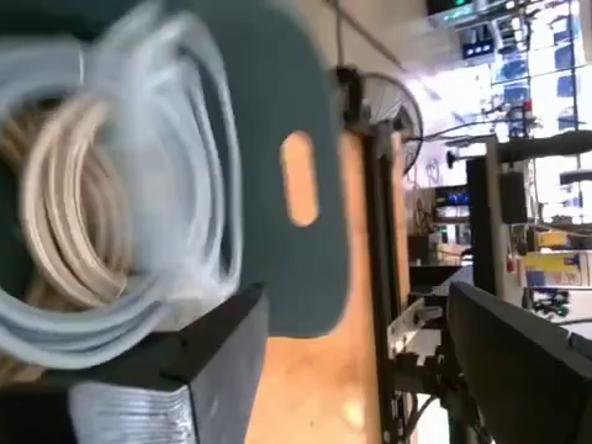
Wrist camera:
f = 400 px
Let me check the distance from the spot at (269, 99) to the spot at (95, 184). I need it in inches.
Around 4.8 inches.
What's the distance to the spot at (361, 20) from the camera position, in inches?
The depth is 98.7 inches.
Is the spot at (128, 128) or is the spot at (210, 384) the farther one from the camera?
The spot at (128, 128) sits farther back.
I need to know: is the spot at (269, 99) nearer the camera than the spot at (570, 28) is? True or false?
True.
